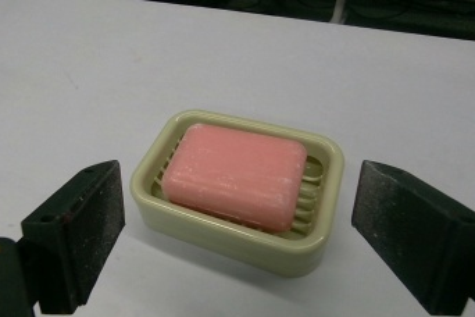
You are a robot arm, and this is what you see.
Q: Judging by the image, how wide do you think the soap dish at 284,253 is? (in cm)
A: 12.1 cm
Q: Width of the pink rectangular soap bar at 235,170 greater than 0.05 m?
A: yep
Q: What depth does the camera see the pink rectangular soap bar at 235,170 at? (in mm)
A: 170 mm
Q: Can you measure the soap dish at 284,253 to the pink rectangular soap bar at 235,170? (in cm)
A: 5.1 cm
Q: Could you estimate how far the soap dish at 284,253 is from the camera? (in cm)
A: 15.7 cm
